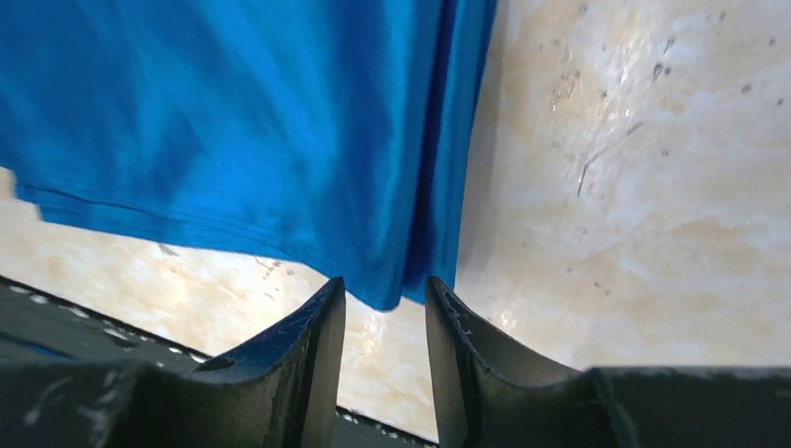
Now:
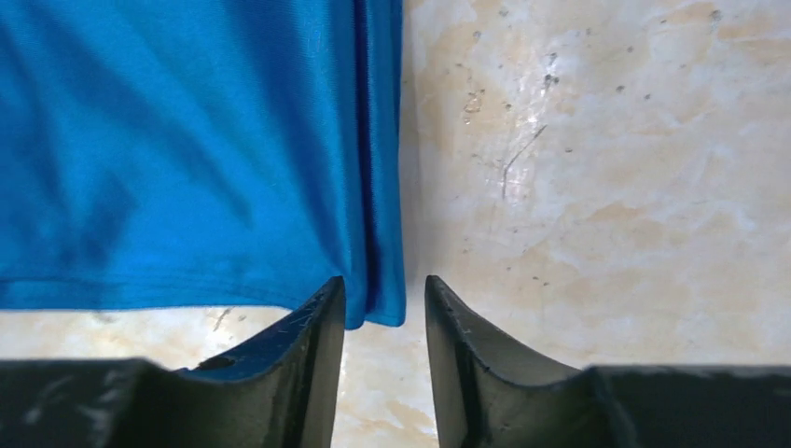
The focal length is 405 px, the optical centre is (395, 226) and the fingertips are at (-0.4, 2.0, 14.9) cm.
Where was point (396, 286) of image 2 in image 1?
[443, 269]
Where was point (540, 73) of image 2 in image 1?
[650, 61]
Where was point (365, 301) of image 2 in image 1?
[402, 282]
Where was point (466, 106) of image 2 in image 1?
[555, 90]
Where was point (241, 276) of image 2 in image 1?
[288, 235]
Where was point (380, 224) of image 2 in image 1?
[436, 206]
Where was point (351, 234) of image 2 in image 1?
[394, 219]
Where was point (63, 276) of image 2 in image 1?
[133, 205]
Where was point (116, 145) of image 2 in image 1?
[190, 86]
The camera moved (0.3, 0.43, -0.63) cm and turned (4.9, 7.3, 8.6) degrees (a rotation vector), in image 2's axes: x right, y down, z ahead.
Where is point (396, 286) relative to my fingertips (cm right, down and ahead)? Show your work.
In image 1: (443, 269)
Lens distortion: small
With the camera's turn undone = (443, 269) rotated by (-4.9, -7.3, -8.6) degrees = (400, 300)
Shift in y = 300 - 286 = 14 px
Pixels from centre = 300 - 226 = 74 px
Depth = (focal length * move down - pixels from centre * move ahead) / shift = (405 * 0.43 - 74 * (-0.63)) / 14 = (174.15 - (-46.62)) / 14 = 220.77 / 14 = 15.8 cm
Right of the camera = (x - centre x) * depth / focal length = (396 - 395) * 15.8 / 405 = 0.0 cm
Down from the camera = (y - centre y) * depth / focal length = (286 - 226) * 15.8 / 405 = 2.3 cm
From the fingertips = (right, down, depth) - fingertips = (0.0, 2.3, 15.8) - (-0.4, 2.0, 14.9) = (0.4, 0.3, 0.9) cm
If I closed now, would that point be between the fingertips? yes
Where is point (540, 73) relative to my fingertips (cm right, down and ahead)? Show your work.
In image 1: (650, 61)
Lens distortion: small, but there's too little parallax to triangulate reliably
Estimated depth ≈ 13.8 cm
Right of the camera = (x - centre x) * depth / focal length = (540 - 395) * 13.8 / 405 = 4.9 cm
Down from the camera = (y - centre y) * depth / focal length = (73 - 226) * 13.8 / 405 = -5.2 cm
From the fingertips = (right, down, depth) - fingertips = (4.9, -5.2, 13.8) - (-0.4, 2.0, 14.9) = (5.3, -7.2, -1.1) cm
If I closed now, would that point be between the fingertips? no
